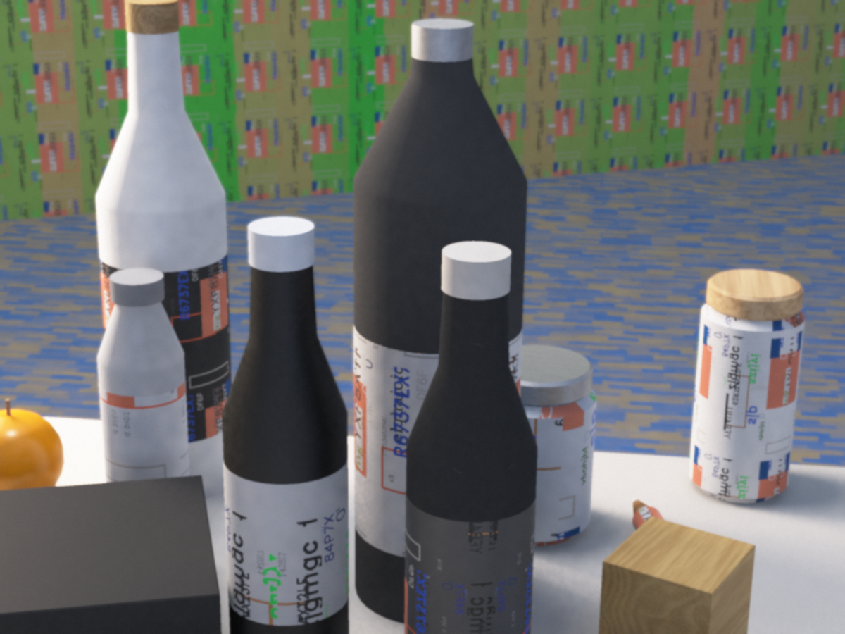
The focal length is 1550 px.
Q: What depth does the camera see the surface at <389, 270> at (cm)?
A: About 75.9 cm from the camera.
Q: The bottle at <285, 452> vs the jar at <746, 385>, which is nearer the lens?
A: The bottle.
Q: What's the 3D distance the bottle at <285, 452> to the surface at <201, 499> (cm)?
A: I get 13.8 cm.
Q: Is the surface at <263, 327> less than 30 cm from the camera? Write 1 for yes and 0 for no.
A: 0
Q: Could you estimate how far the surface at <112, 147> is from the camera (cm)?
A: 381.0 cm.
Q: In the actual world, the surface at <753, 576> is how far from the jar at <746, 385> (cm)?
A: Just about 11.9 cm.
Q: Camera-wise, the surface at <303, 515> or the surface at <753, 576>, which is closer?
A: The surface at <303, 515>, it seems.
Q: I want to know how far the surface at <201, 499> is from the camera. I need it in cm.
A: That's 83.3 cm.
